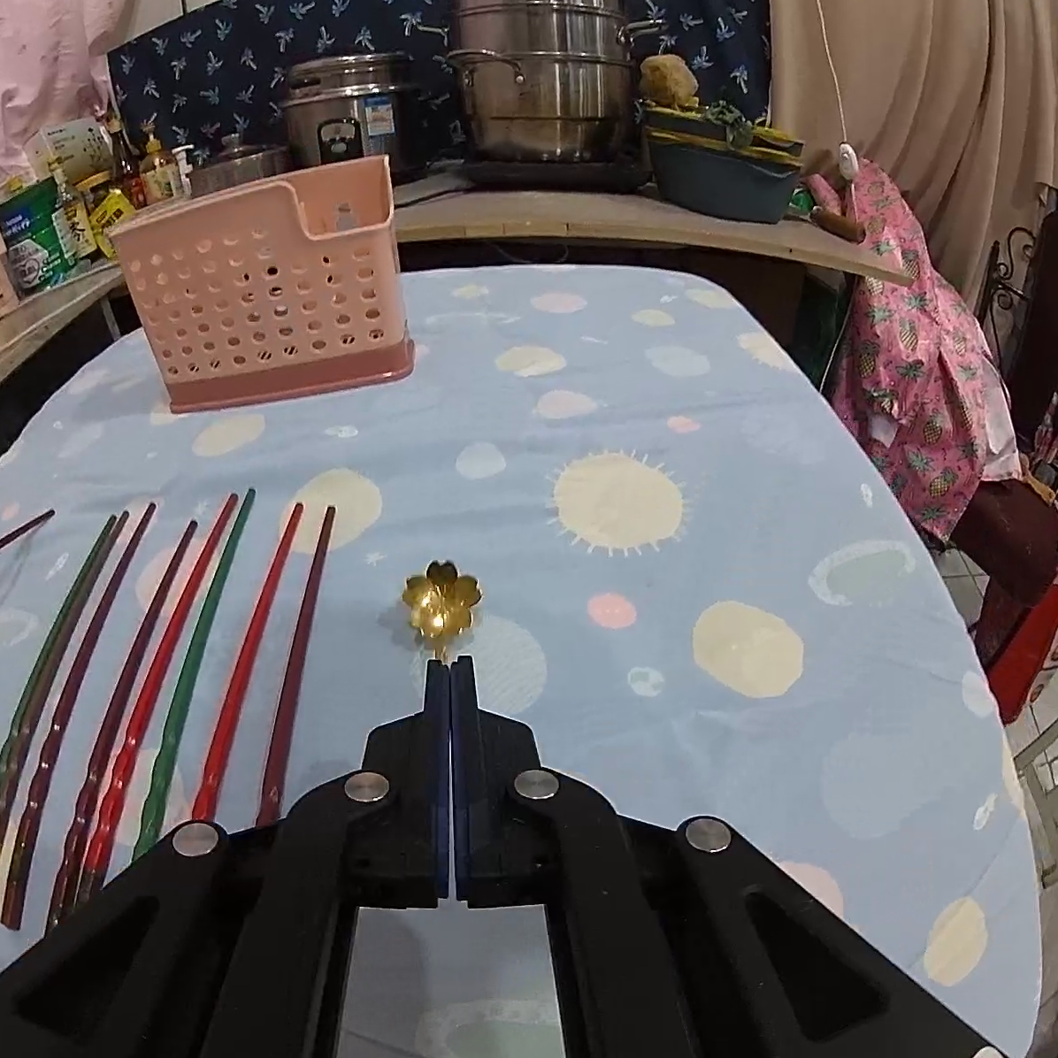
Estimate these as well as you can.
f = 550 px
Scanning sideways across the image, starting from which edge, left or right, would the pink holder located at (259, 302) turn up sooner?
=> left
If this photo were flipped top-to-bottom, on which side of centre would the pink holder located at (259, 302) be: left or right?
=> left
